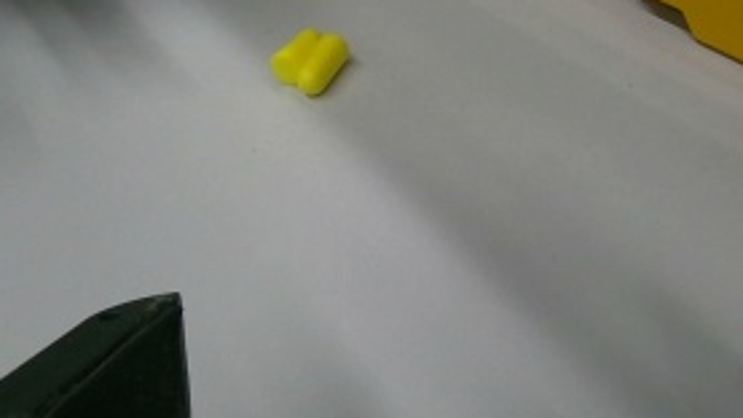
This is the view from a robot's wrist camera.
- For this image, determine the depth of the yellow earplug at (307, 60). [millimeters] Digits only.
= 216
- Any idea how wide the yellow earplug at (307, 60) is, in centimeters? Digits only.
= 2.6
